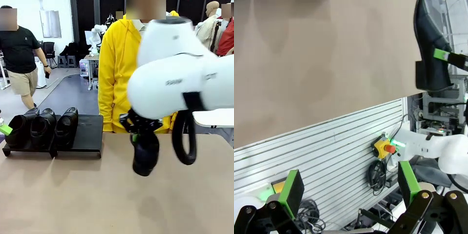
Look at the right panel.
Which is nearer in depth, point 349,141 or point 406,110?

point 349,141

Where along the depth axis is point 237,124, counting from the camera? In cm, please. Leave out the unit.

33.3

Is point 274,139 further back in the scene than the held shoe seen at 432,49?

Yep

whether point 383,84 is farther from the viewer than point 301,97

Yep

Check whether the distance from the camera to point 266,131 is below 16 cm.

Nope

